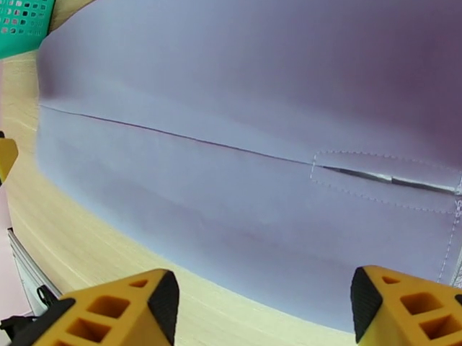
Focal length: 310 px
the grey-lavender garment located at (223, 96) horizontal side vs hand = left
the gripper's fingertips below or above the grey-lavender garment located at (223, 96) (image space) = below
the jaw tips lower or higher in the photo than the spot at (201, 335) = higher
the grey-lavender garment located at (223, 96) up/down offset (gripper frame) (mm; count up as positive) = 21
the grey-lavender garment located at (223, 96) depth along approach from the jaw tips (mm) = 117
